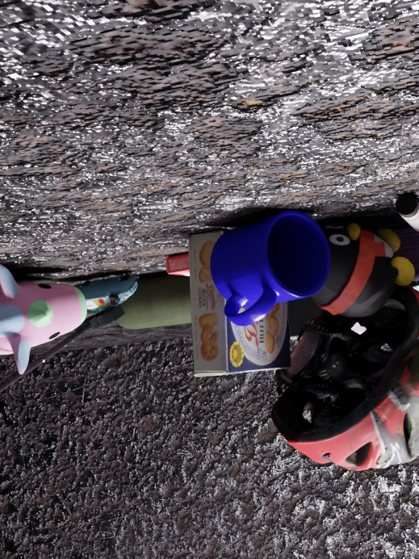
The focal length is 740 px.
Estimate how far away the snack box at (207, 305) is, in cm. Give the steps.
Endpoints: (220, 231), (220, 375)
True span ≈ 15.4 cm
Span in the image = 375 - 231 = 144 px
Distance = focal length · true span / span in the image = 740 · 15.4 / 144 = 79.1 cm
